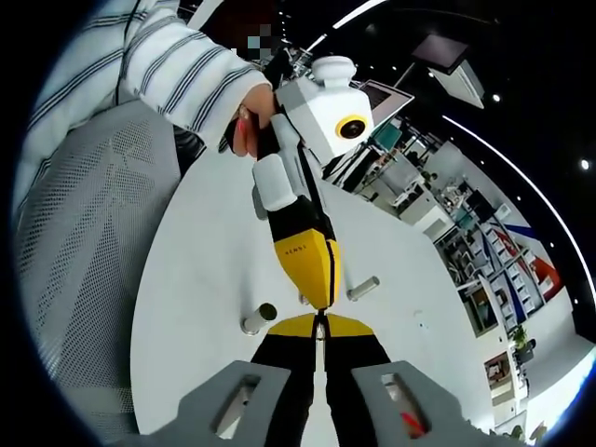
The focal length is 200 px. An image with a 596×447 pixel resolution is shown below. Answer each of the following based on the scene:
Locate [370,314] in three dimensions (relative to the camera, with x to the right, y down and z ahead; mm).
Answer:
(115, 170, 347)

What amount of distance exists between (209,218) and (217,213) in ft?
0.059

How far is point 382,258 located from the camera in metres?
0.515

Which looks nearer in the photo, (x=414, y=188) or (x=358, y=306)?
(x=358, y=306)

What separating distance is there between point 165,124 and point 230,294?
0.932 feet

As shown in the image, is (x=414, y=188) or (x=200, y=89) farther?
(x=414, y=188)

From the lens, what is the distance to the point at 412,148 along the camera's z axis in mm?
4626

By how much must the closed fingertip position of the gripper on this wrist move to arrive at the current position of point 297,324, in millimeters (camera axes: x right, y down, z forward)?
(-11, -11, -31)

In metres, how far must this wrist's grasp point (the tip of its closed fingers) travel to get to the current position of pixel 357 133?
0.148

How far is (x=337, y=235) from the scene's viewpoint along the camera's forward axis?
461 mm

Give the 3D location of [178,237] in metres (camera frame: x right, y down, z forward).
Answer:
(-0.187, 0.014, 0.232)

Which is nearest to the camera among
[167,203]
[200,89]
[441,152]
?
[200,89]

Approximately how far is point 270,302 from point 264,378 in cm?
21.7

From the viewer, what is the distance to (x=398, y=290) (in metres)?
0.459

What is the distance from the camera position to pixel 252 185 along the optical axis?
404mm

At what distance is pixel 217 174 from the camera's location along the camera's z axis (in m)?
0.362

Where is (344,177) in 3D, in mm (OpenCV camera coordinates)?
(402, -611, 2333)

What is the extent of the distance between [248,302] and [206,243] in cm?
10.3

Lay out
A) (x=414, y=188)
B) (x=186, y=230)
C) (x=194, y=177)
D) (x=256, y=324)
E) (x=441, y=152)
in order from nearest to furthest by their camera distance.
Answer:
(x=256, y=324)
(x=186, y=230)
(x=194, y=177)
(x=414, y=188)
(x=441, y=152)

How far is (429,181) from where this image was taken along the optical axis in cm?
403.2

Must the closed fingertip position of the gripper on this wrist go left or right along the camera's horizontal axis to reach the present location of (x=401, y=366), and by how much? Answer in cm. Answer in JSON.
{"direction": "right", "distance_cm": 2.9}

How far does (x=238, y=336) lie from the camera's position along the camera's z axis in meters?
0.198

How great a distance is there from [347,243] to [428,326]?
34.6 centimetres

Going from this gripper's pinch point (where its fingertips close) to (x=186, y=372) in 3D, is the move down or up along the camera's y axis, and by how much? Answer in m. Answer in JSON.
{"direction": "down", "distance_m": 0.090}

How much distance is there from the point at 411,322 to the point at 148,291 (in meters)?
0.523

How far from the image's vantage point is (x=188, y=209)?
0.885 ft
